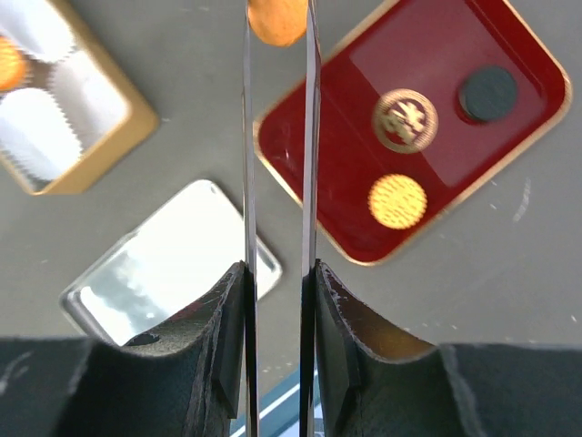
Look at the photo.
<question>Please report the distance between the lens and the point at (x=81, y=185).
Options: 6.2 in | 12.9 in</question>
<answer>12.9 in</answer>
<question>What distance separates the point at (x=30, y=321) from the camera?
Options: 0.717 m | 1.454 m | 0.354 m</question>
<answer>0.354 m</answer>
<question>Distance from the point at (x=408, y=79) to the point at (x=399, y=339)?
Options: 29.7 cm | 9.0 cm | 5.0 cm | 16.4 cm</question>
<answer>29.7 cm</answer>
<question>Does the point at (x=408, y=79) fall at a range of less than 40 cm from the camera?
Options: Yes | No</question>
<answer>Yes</answer>
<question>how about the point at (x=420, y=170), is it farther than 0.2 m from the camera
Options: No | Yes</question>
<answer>Yes</answer>
